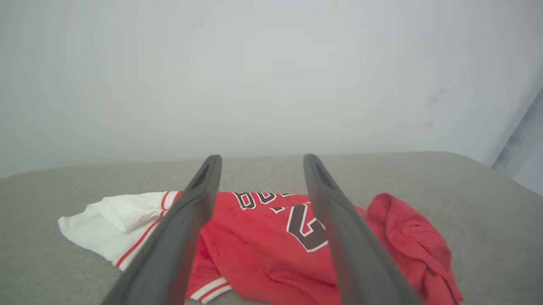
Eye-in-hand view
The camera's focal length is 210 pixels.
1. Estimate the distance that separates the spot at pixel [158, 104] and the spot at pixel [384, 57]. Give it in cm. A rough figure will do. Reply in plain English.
It comes to 61 cm.
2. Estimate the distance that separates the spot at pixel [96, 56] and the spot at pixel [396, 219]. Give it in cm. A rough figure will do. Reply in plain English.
It comes to 61 cm.
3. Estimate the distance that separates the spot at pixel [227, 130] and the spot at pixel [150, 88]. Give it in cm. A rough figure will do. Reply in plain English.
It comes to 21 cm.
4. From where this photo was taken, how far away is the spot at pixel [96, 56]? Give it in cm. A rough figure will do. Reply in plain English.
About 43 cm.
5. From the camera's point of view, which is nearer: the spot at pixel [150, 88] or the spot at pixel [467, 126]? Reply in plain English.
The spot at pixel [150, 88] is closer.
